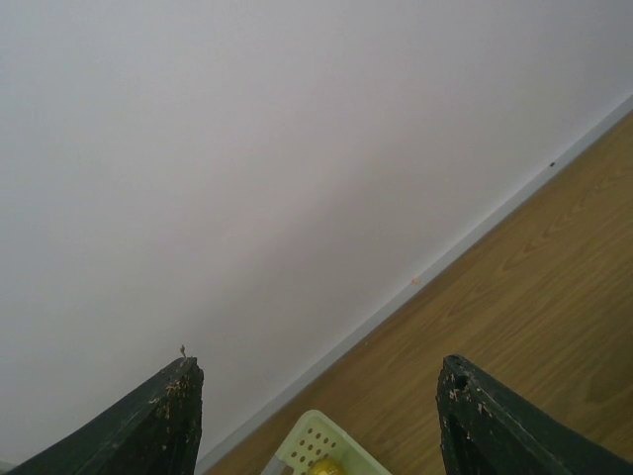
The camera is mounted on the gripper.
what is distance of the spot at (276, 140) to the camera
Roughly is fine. 41cm
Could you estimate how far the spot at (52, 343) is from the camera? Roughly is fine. 42cm
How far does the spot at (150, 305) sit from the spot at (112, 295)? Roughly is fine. 4cm
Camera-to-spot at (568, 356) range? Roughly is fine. 40cm
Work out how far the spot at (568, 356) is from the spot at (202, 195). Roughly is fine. 41cm
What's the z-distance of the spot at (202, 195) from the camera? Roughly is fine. 40cm
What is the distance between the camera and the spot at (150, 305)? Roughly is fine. 44cm
